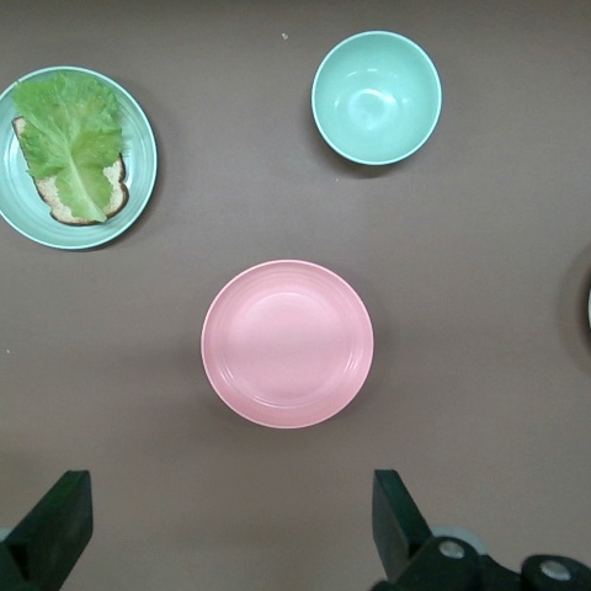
> Compared to the pink plate located at 288,344, is the blue plate located at 9,185 down or up on screen?
a. down
b. up
b
> which direction does the blue plate located at 9,185 need to be dragged to reach the pink plate located at 288,344, right or left?
a. right
b. left
a
> is the pink plate located at 288,344 too wide for a gripper opening of 100 mm?
a. No
b. Yes
b
